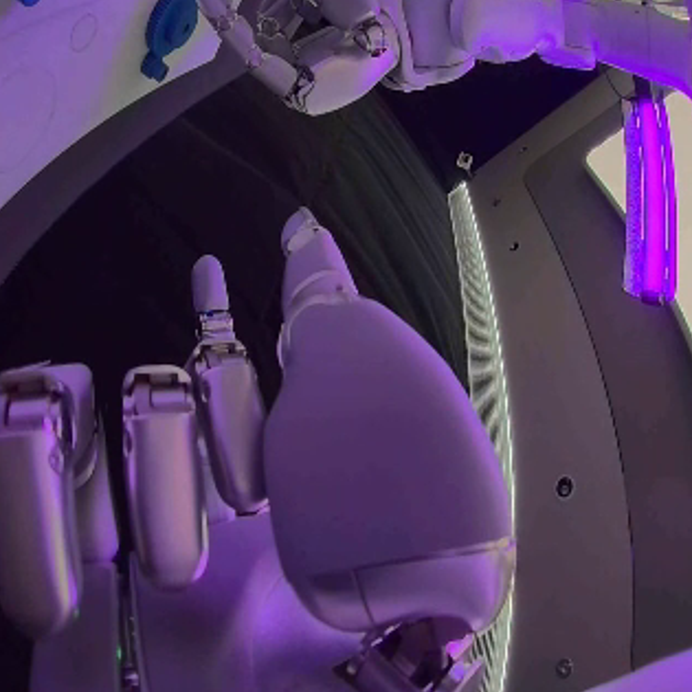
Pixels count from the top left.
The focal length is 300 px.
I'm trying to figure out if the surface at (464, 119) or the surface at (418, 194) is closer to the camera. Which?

It looks like the surface at (418, 194) is nearer.

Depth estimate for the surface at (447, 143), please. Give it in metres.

Around 2.67 m.

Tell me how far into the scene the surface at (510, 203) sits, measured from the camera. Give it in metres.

2.41 m from the camera.

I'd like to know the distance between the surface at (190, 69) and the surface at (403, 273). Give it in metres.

That's roughly 1.24 m.

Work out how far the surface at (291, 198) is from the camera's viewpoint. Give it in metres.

0.82 m, roughly.

